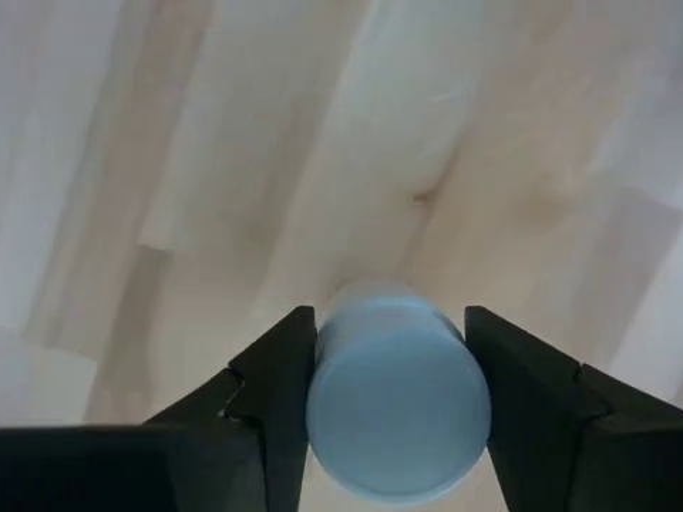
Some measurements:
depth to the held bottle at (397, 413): 9 centimetres
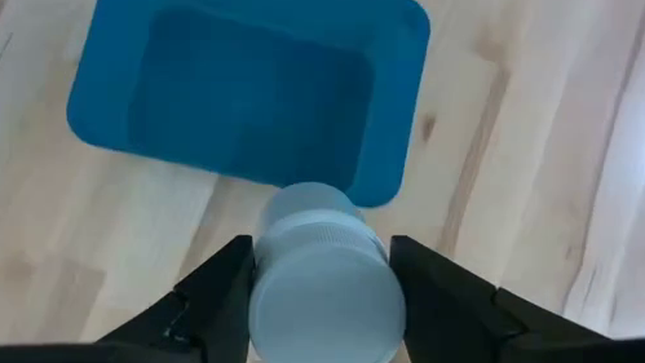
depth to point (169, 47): 29 centimetres
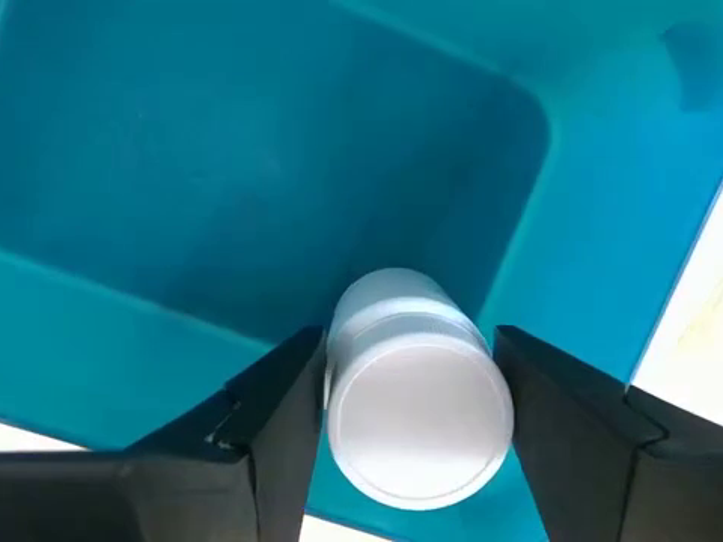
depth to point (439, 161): 16 centimetres
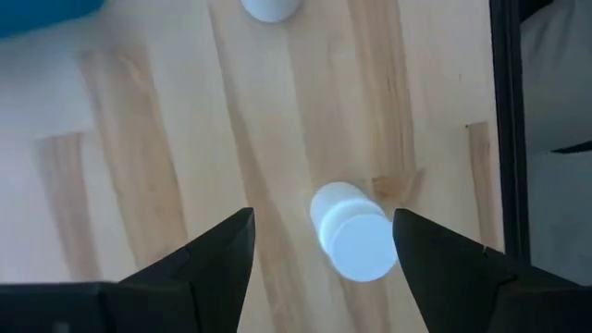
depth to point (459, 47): 22 centimetres
